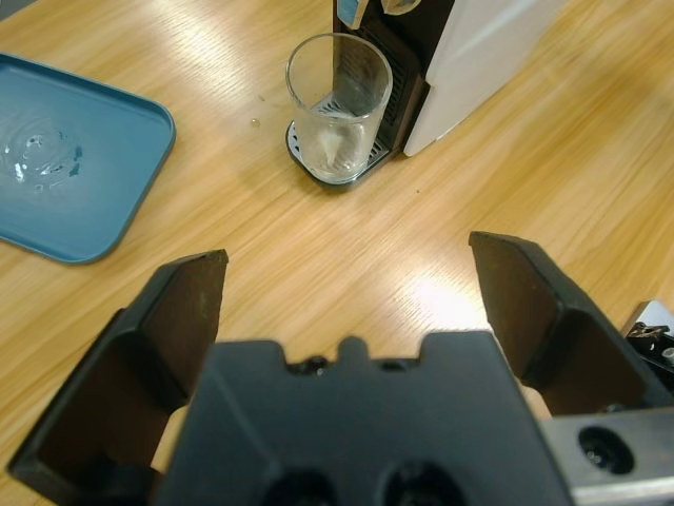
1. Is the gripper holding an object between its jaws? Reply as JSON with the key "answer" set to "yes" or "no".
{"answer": "no"}
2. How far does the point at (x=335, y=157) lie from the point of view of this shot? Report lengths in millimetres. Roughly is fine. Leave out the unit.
253
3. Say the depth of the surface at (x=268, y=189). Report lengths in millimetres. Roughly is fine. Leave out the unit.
306
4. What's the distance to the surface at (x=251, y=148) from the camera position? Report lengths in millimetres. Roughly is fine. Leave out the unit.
314
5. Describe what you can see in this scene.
A robot gripper with two dark jaws is held over a light wood-grain table. A clear glass stands on the drip tray of a dark and white machine at the top, and a blue tray with some wet spots lies on the left.
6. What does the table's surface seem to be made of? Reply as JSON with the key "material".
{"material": "wood or wood-look laminate"}
